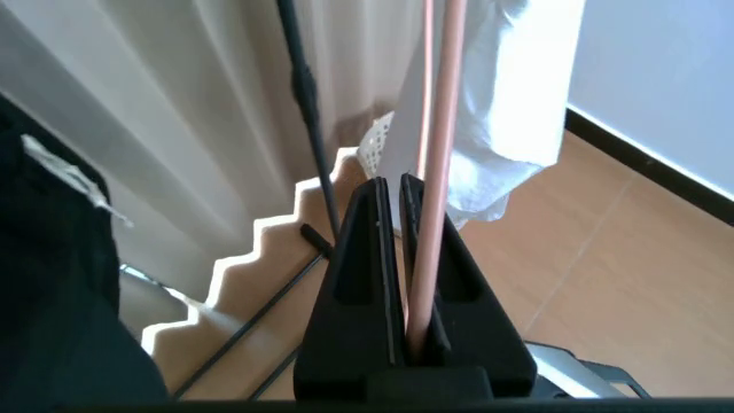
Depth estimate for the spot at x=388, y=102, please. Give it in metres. roughly 1.427 m
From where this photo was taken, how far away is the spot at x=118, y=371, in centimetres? roughly 39.7 cm
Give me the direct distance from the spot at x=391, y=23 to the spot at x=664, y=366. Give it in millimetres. roughly 1275 mm
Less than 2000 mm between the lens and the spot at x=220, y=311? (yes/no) yes
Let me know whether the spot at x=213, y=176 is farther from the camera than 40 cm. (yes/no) yes
